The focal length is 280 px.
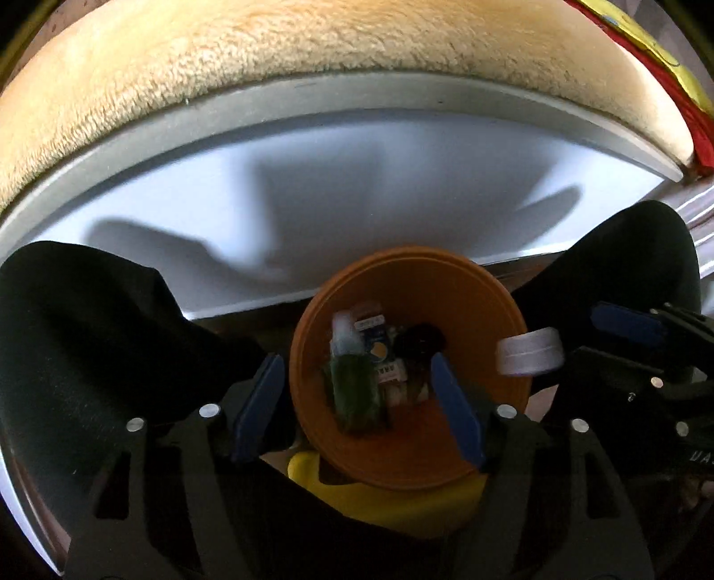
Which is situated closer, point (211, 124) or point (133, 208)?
point (211, 124)

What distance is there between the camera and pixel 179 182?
0.440 ft

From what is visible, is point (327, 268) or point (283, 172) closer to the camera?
point (283, 172)

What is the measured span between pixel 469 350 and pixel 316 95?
0.362m

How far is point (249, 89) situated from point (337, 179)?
0.105 metres

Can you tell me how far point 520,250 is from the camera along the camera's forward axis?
0.435 meters

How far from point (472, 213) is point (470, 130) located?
0.139 m

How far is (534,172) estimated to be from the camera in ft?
0.662

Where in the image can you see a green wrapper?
(355, 392)

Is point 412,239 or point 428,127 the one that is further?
point 412,239

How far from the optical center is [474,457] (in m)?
0.065

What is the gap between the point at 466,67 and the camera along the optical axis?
0.080m

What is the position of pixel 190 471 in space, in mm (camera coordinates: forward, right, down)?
(45, -40, 43)

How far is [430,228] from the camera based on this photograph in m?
0.290

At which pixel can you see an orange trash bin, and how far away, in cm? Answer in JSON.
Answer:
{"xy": [468, 295], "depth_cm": 30.5}

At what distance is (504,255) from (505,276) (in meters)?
0.059

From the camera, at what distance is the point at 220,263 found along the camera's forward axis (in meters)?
0.258

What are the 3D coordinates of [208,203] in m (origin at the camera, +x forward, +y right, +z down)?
(0.165, -0.106, -0.061)

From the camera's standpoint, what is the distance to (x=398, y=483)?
0.659 ft

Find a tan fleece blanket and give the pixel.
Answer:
[268,54]
